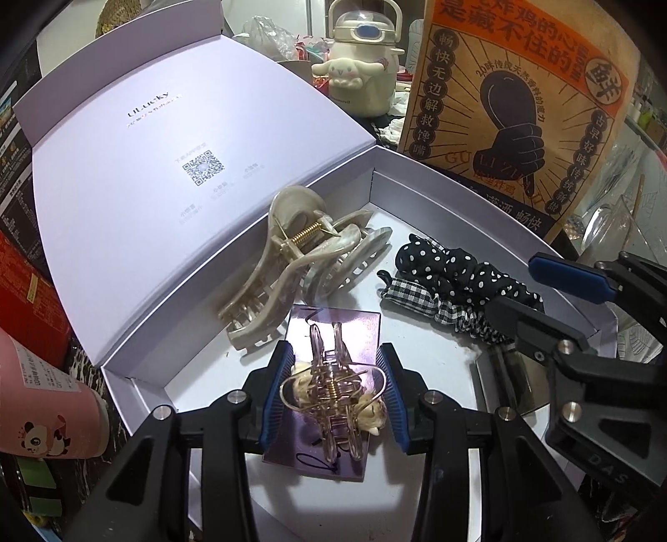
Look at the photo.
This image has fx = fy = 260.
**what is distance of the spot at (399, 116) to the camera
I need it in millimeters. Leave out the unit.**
323

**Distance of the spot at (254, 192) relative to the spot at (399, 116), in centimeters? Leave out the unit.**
32

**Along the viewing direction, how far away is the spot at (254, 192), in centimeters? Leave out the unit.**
12

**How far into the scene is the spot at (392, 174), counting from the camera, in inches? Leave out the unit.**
7

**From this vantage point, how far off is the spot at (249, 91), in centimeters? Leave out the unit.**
14

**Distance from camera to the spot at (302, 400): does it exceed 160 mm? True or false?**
False.

